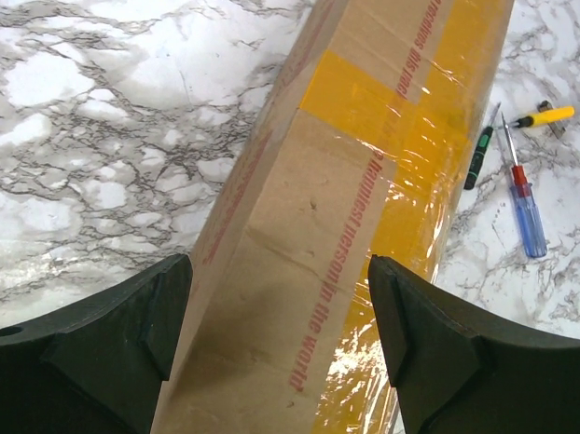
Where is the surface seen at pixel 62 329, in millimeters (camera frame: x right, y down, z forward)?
(-47, 23, 75)

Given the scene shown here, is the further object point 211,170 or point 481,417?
point 211,170

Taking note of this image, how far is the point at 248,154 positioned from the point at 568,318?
0.496 metres

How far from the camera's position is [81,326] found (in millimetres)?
77

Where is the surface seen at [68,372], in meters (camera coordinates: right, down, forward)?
(-0.043, 0.030, 0.070)

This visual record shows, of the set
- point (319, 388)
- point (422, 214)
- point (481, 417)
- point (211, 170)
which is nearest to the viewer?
point (481, 417)

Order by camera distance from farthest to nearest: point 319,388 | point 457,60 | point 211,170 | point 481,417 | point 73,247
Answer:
point 211,170
point 73,247
point 457,60
point 319,388
point 481,417

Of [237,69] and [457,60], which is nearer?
[457,60]

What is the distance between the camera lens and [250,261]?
177mm

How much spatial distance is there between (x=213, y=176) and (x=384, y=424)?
22.6cm

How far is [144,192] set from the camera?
0.295 m

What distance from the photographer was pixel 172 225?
0.300 meters

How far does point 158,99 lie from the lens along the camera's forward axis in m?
0.309

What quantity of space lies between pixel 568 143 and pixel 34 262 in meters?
0.673

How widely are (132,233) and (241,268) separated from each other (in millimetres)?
151

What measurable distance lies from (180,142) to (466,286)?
347 mm

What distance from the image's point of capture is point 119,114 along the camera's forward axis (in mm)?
295

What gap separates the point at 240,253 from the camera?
0.577 ft

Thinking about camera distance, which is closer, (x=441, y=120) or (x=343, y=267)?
(x=343, y=267)

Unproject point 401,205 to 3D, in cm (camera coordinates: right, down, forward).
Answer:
(6.6, -0.7, 21.6)

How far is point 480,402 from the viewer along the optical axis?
2.52 inches

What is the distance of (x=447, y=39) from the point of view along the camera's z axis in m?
0.248

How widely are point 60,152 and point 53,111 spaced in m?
0.032
